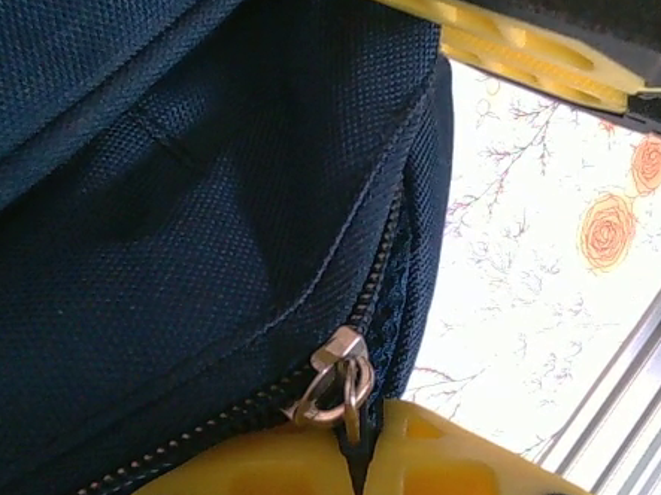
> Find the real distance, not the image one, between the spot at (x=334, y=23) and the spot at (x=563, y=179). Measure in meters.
about 0.176 meters
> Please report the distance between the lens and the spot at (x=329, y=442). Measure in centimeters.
about 7.7 centimeters
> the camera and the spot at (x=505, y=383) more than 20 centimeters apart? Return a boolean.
true
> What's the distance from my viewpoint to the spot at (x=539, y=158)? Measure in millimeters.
about 230 millimeters
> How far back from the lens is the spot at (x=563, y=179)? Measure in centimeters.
about 23.8 centimeters
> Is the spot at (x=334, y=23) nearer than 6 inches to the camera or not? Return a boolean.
true
